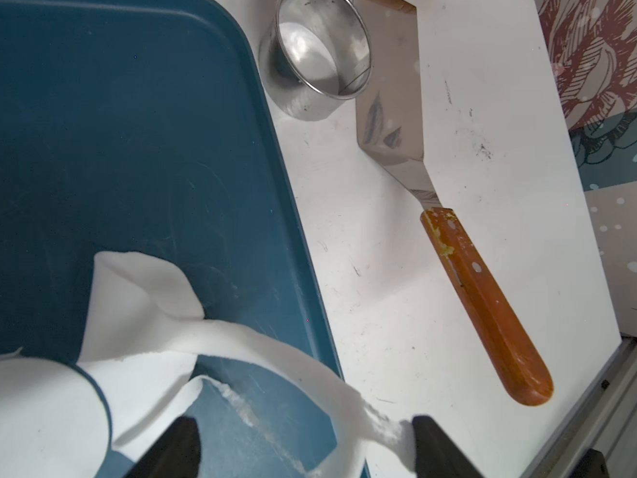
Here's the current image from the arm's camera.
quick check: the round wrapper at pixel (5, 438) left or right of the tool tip Left.
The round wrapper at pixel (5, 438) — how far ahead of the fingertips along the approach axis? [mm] 21 mm.
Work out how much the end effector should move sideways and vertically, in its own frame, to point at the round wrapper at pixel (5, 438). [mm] Left 120 mm, down 35 mm.
